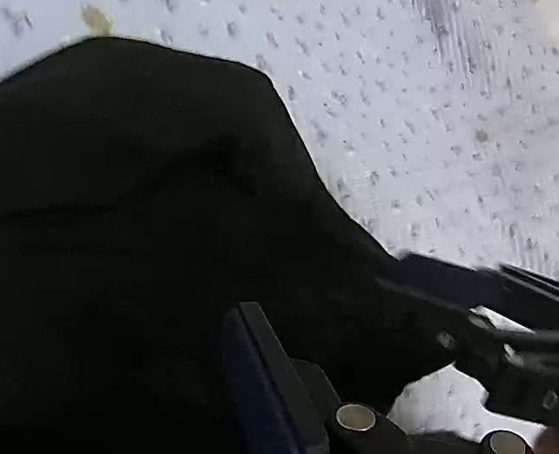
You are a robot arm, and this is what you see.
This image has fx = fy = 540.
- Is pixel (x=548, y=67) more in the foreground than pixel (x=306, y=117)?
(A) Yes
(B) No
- (B) No
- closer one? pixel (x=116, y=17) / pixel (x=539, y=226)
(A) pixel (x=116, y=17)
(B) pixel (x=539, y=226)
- (A) pixel (x=116, y=17)
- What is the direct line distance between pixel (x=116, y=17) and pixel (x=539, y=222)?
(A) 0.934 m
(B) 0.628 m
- (B) 0.628 m
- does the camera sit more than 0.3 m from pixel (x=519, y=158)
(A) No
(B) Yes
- (B) Yes
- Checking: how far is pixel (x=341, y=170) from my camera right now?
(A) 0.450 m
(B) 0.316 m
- (A) 0.450 m
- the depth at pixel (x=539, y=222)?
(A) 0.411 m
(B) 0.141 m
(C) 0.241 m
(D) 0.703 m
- (D) 0.703 m
